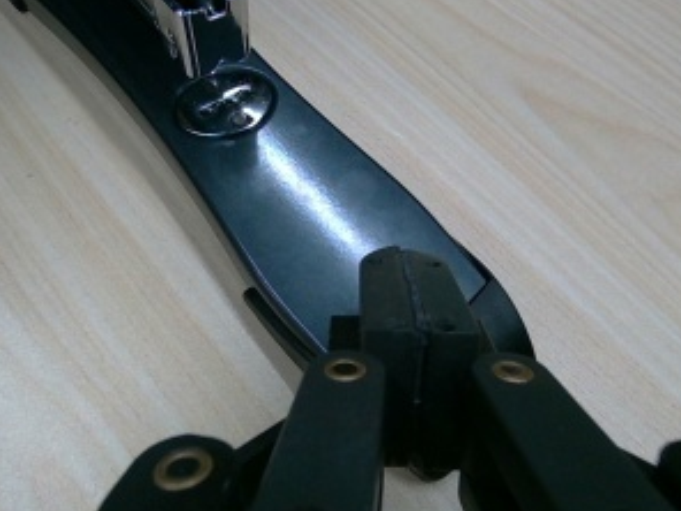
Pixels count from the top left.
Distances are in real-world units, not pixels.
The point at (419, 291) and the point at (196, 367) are 63 mm apart.
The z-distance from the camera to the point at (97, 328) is 122 mm.
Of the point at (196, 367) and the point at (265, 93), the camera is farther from the point at (265, 93).
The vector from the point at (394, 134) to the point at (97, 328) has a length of 101 mm.
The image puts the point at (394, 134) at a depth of 159 mm.
